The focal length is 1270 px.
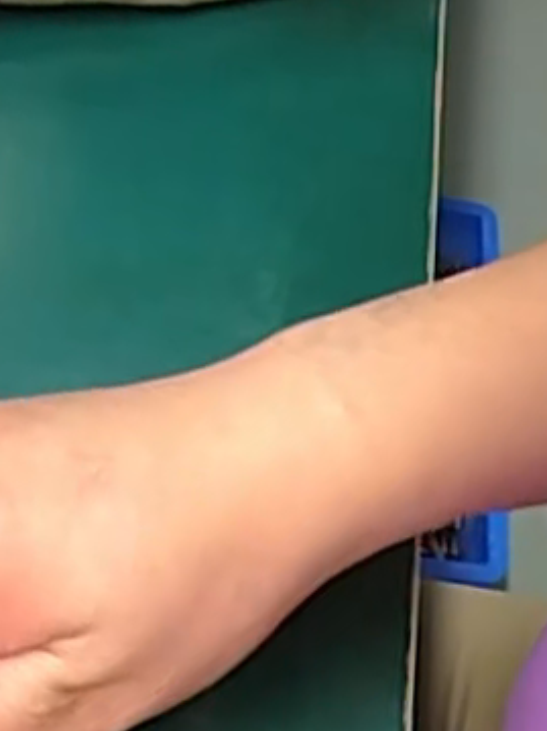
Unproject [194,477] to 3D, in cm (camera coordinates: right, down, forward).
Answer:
(-1.4, 2.0, 23.2)

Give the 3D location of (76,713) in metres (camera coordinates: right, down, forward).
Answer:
(-0.034, 0.060, 0.225)

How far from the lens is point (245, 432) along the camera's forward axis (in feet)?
0.800

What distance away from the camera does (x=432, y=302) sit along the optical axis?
278 mm

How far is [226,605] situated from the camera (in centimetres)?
23.1

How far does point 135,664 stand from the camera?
0.731 feet

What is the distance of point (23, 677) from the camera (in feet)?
0.717

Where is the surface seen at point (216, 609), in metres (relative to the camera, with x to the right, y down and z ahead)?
(-0.010, 0.043, 0.230)

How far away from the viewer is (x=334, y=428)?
24.8cm

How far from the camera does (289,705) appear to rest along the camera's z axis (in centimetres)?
28.7

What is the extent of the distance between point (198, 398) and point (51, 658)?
0.186ft

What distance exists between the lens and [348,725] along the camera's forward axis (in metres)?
0.286

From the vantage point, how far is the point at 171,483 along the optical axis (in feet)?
0.754
